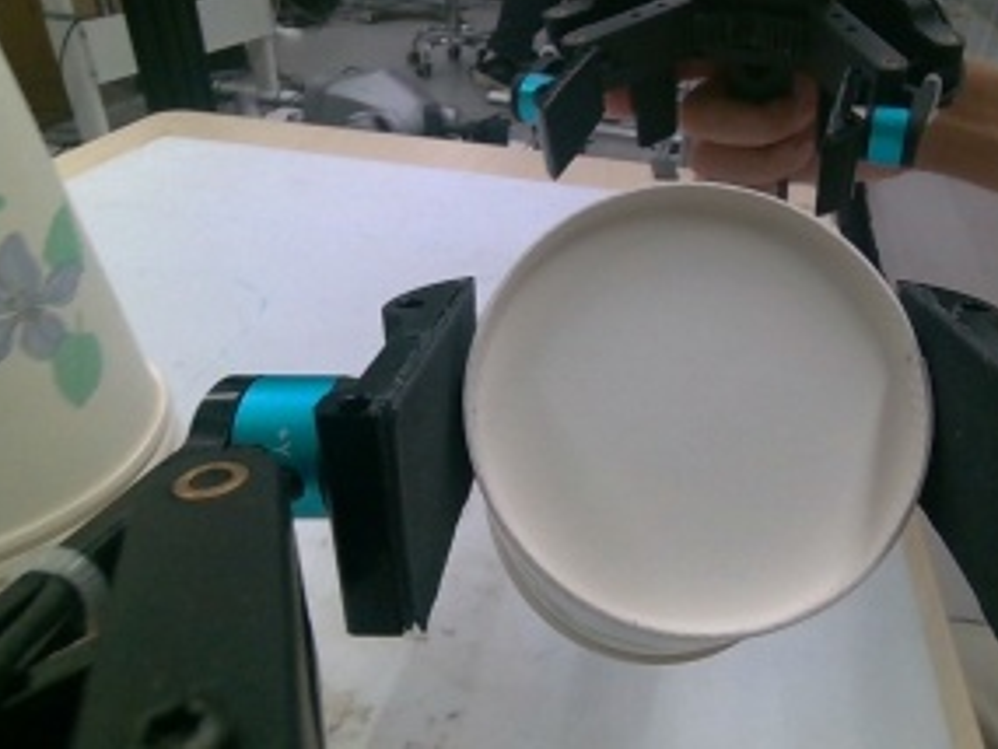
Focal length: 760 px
narrower than 2 cm, the cup seen at column 695, row 407?
No
